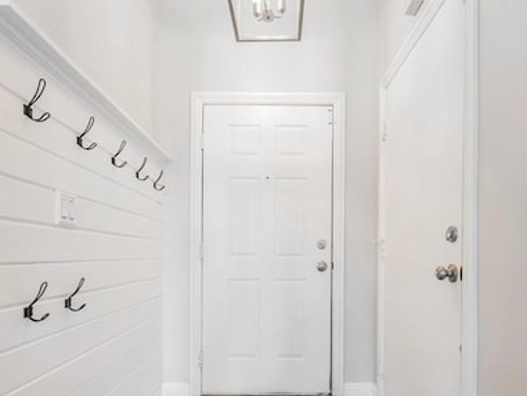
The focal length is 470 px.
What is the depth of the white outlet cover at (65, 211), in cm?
156.5
